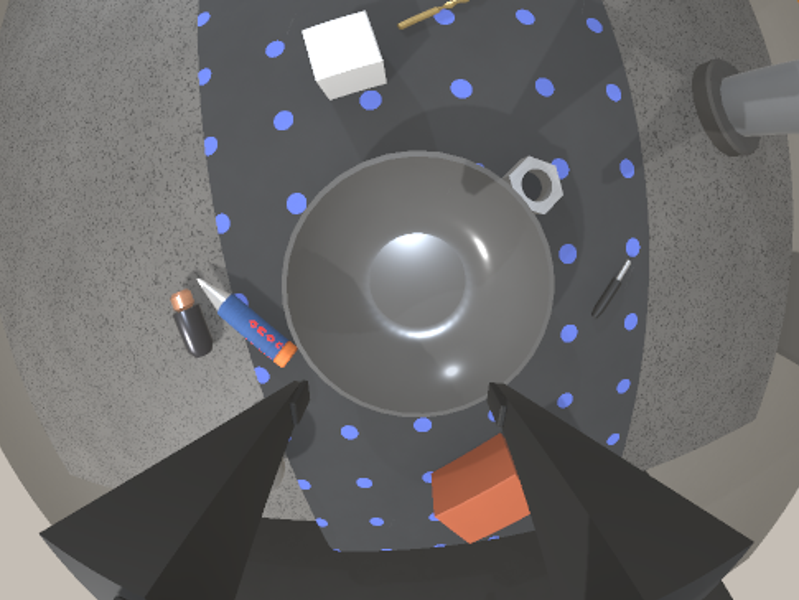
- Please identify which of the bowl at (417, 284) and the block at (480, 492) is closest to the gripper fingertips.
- The bowl.
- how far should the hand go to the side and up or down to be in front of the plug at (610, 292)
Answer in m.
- 0.151 m to the right, then 0.018 m up.
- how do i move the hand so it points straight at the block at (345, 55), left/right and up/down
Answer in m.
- 0.029 m to the left, then 0.154 m up.
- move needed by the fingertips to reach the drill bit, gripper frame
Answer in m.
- 0.019 m to the right, then 0.204 m up, then 0.101 m forward.
